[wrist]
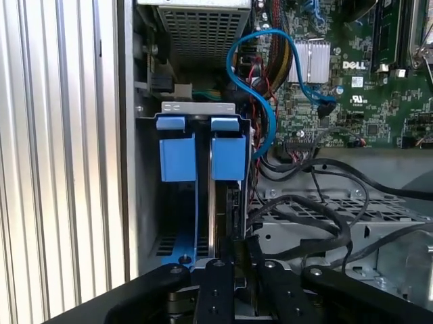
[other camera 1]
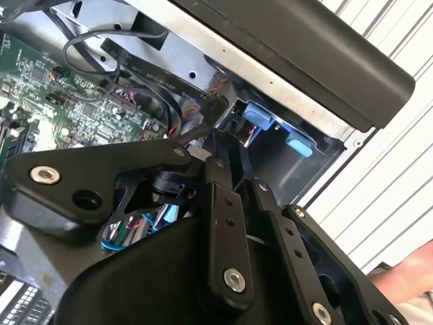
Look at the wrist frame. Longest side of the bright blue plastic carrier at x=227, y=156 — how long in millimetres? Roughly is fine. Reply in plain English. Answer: It comes to about 39 millimetres.
